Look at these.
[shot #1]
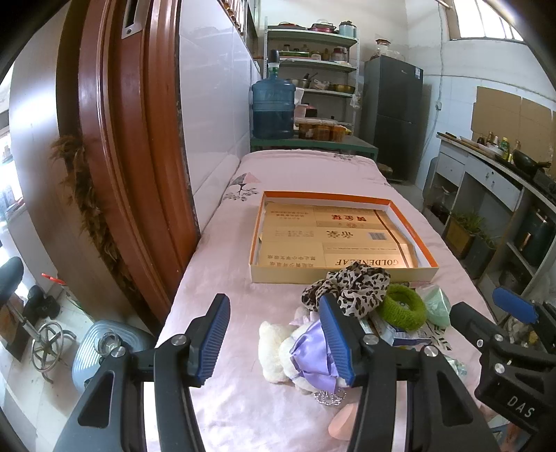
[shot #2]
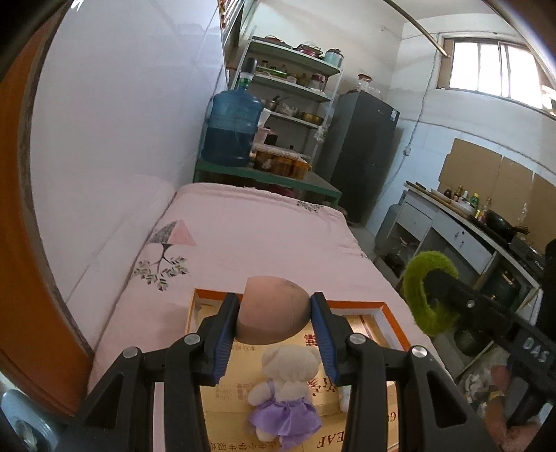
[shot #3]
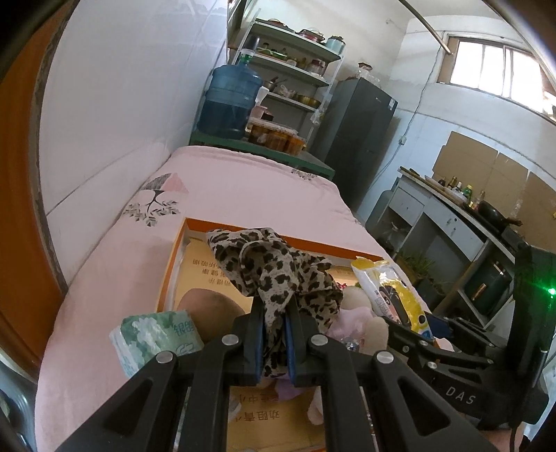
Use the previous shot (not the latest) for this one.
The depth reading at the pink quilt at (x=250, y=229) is 19 inches.
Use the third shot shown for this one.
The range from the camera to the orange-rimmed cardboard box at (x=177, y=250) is 8 inches.
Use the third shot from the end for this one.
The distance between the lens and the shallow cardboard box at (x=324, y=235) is 14 inches.
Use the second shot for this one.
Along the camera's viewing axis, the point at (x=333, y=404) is 7 inches out.
